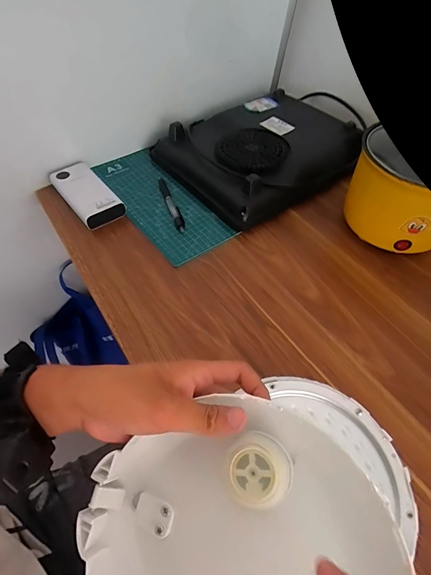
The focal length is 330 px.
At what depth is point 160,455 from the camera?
0.851ft

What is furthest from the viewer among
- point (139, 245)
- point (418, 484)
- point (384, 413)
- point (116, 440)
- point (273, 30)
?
point (273, 30)

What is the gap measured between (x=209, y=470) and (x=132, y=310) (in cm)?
23.2

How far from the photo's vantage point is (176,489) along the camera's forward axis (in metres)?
0.26

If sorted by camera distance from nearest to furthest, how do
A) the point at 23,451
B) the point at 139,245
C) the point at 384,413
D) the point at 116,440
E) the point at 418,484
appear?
the point at 23,451 < the point at 116,440 < the point at 418,484 < the point at 384,413 < the point at 139,245

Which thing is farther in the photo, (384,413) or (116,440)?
(384,413)

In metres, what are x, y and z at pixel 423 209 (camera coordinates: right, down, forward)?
(0.265, -0.100, 0.423)

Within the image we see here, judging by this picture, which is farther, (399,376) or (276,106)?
(276,106)

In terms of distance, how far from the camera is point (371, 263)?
0.48 meters

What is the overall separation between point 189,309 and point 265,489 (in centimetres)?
24.5

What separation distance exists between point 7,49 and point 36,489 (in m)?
0.50

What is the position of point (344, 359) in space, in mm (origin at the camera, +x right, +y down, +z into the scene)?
(153, 85, 392)

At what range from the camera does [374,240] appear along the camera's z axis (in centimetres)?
49.5

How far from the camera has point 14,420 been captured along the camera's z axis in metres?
0.25

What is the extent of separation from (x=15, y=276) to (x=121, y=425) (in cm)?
58.1

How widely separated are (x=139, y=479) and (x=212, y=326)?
193mm

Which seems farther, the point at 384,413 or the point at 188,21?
the point at 188,21

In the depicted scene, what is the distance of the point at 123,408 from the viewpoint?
0.741 ft

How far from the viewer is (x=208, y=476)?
256mm

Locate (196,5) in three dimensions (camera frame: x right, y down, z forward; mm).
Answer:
(-28, -417, 492)

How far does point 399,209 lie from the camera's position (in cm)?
44.7

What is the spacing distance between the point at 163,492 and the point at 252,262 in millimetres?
309

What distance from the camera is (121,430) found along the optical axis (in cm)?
23.4
